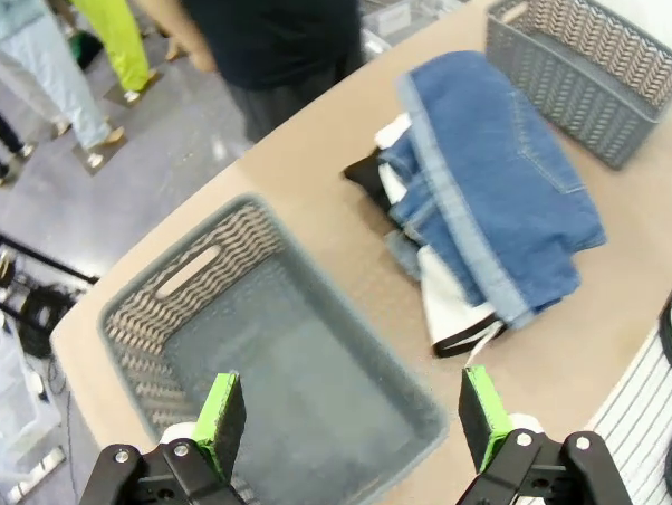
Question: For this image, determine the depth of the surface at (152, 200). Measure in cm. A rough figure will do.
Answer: The z-distance from the camera to the surface at (152, 200) is 172 cm.

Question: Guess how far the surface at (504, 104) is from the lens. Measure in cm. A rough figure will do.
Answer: Looking through the camera, the surface at (504, 104) is about 38 cm away.

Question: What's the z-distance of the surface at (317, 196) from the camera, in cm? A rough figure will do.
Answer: Along the camera's viewing axis, the surface at (317, 196) is 54 cm out.

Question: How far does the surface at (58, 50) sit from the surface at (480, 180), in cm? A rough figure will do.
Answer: The actual distance between the surface at (480, 180) and the surface at (58, 50) is close to 184 cm.

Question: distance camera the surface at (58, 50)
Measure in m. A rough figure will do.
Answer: The z-distance from the camera to the surface at (58, 50) is 1.31 m.

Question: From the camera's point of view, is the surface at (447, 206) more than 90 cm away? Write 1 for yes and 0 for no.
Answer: 0

